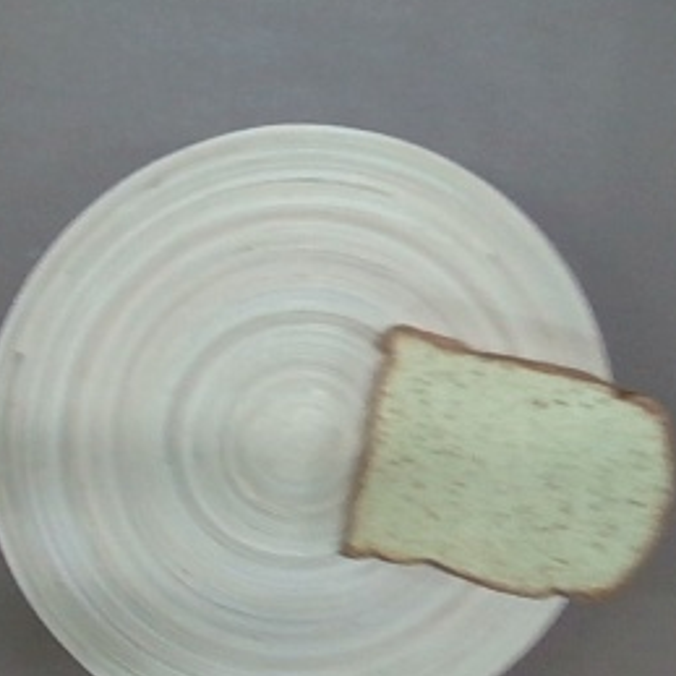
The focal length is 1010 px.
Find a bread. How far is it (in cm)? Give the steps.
Position in the image: (510, 465)
Edge pixels: (364, 438), (669, 510)
Apparent size = √((669 − 364)² + (510 − 438)²) = 313 px
Physical size ≈ 14.4 cm
Depth = focal length × physical size ÷ apparent size = 1010 × 14.4 ÷ 313 = 46.5 cm
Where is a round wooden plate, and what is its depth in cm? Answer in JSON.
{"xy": [178, 442], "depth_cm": 50.5}
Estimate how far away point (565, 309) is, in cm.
47.0
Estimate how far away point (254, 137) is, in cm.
44.6
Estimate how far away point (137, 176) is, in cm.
44.7
